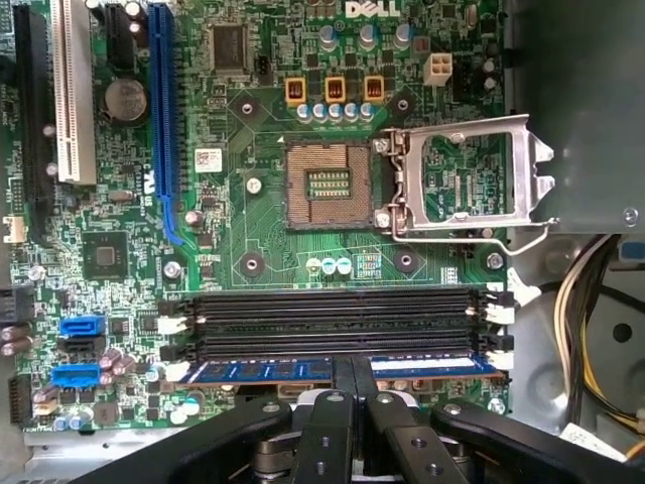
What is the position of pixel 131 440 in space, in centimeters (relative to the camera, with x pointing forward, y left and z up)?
(20.3, 9.9, -10.0)

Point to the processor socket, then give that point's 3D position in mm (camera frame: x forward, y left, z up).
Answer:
(323, 184), at (193, 0, 30)

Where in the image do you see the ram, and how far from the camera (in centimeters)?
[263,372], 17.6 centimeters

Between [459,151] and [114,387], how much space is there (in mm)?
207

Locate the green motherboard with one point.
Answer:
(253,243)

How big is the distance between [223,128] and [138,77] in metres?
0.047

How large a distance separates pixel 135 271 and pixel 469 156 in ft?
0.569

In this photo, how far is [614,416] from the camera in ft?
0.623

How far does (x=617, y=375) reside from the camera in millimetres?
208

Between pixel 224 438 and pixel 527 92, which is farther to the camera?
pixel 527 92

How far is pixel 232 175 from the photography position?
7.64 inches

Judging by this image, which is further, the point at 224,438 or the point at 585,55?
the point at 585,55

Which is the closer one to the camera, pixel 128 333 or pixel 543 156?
pixel 543 156

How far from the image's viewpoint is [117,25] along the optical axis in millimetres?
183

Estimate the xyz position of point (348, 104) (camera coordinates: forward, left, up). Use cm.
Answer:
(19.1, -1.2, 6.8)

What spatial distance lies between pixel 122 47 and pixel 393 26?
129 millimetres

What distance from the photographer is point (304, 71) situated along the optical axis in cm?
19.2

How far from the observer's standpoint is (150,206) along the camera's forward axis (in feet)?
0.639

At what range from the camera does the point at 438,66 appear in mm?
181

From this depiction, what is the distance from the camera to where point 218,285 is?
7.71 inches
